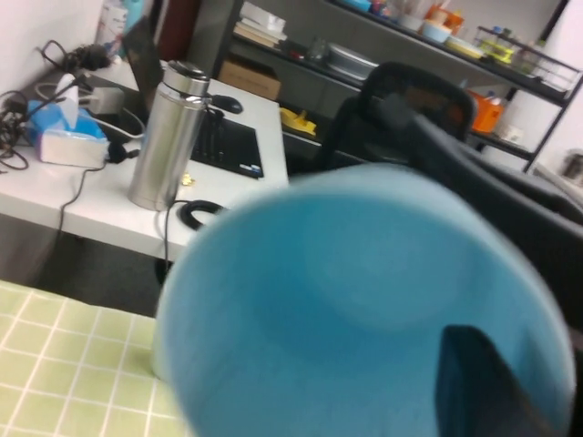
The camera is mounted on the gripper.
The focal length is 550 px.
Input: Locate a steel flask with one point.
Output: 168,137
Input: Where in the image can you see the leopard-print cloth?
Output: This photo doesn't show any leopard-print cloth.
